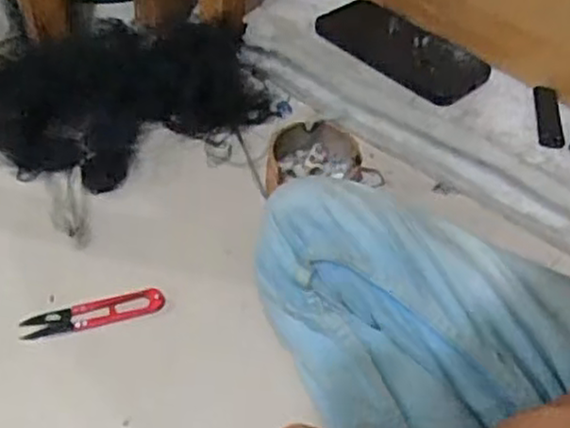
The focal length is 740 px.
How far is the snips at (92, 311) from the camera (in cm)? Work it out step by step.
Endpoints: (20, 336), (166, 301)
Actual size: about 11.7 cm
Apparent size = sqrt((166 - 20)^2 + (336 - 301)^2) = 150 px
Depth = focal length * actual size / apparent size = 740 * 11.7 / 150 = 57.7 cm
